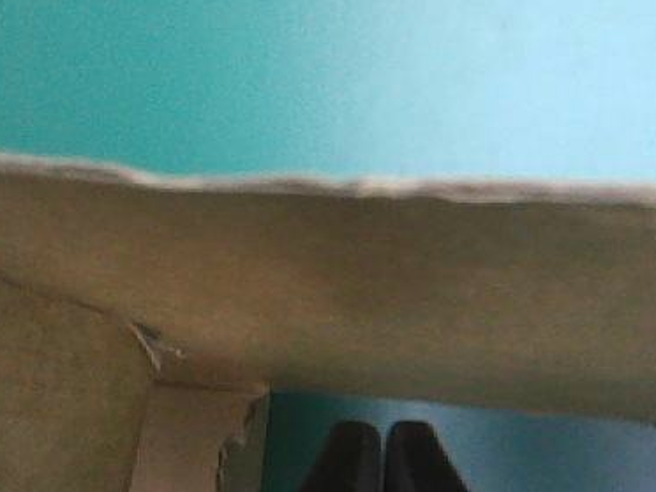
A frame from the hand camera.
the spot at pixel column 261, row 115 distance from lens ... 26.2 centimeters
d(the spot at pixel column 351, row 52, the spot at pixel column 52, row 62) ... 9.6 centimeters
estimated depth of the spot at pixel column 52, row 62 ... 28.0 centimeters
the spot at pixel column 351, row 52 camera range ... 25.9 centimeters
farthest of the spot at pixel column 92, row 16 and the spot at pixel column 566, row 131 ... The spot at pixel column 92, row 16
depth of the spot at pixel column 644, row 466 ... 22.2 centimeters
